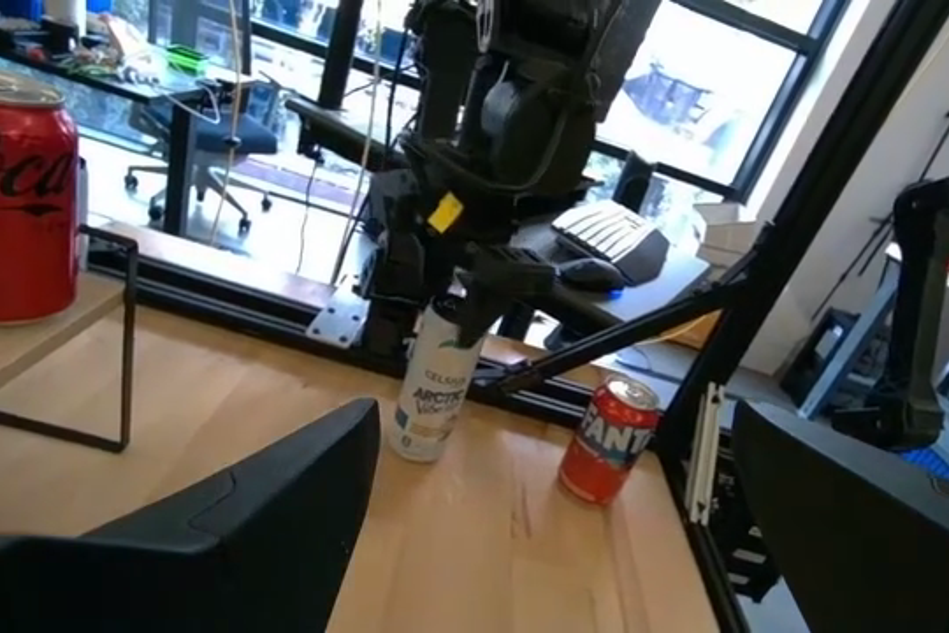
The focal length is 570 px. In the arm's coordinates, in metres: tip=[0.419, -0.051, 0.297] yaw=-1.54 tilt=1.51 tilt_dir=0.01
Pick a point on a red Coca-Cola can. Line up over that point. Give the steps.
Red Coca-Cola can: pixel (6, 130)
Spot straight below the gripper: below the image
Error right in the image ≈ -0.241 m
Error up in the image ≈ 0.184 m
Image right, in the arm's axes = (cos(yaw), sin(yaw)) = (cos(-1.54), sin(-1.54)) = (0.031, -1.000)
Image up, in the arm's axes = (-sin(yaw), cos(yaw)) = (1.000, 0.031)
Move = error right × image right + error up × image up = -0.241 × (0.031, -1.000) + 0.184 × (1.000, 0.031) = (0.177, 0.247) m
Goal = tip + move = (0.419, -0.051) + (0.177, 0.247) = (0.596, 0.196) m
Length of the move = √(0.177² + 0.247²) = 0.304 m
Already lined up (within 0.02 m)? 0.304 ≥ 0.02, so no
